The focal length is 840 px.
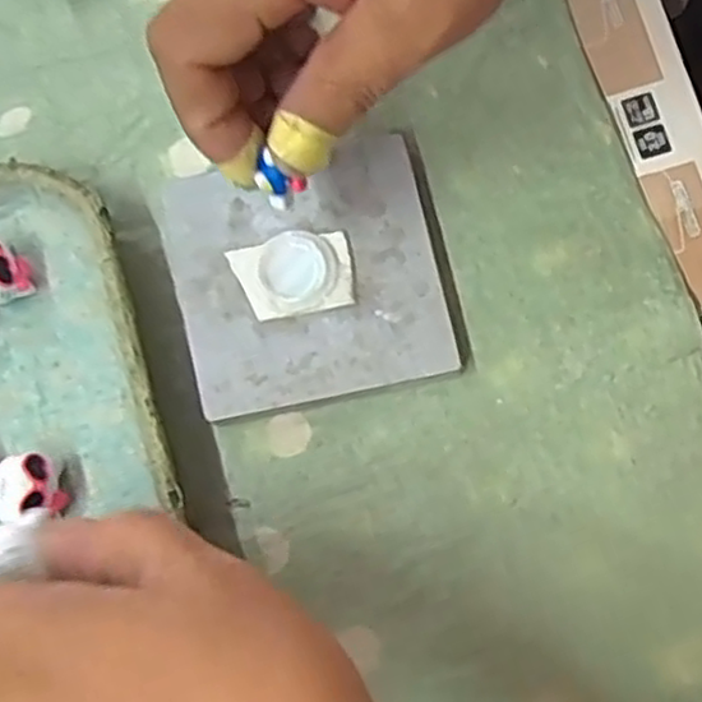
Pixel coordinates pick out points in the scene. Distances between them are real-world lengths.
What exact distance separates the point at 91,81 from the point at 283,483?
7.43 inches

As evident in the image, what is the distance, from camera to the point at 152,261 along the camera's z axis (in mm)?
353

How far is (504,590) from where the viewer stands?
29.2 centimetres

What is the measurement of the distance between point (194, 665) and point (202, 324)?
160 mm

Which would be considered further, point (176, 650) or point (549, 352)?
point (549, 352)

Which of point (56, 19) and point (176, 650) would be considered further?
point (56, 19)

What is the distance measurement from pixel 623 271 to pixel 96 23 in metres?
0.243

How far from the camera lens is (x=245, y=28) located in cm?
25.8

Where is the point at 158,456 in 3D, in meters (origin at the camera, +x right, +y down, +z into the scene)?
(-0.066, 0.038, 0.305)

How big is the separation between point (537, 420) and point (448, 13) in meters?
0.140

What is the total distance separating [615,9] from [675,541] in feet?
0.720

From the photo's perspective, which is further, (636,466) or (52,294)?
(52,294)

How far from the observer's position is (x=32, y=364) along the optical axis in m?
0.344

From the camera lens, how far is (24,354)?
0.346m

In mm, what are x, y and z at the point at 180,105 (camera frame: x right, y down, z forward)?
(-49, -73, 271)

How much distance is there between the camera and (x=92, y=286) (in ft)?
1.134

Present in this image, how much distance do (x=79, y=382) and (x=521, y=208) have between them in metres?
0.183

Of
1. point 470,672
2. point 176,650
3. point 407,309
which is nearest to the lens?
point 176,650

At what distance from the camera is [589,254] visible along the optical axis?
321mm

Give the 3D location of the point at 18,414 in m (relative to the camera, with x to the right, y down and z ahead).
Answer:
(-0.123, 0.025, 0.339)

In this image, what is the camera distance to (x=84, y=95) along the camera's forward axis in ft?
1.242

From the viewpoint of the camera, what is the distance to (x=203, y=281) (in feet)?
1.105

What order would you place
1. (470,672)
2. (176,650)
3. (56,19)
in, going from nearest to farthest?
1. (176,650)
2. (470,672)
3. (56,19)
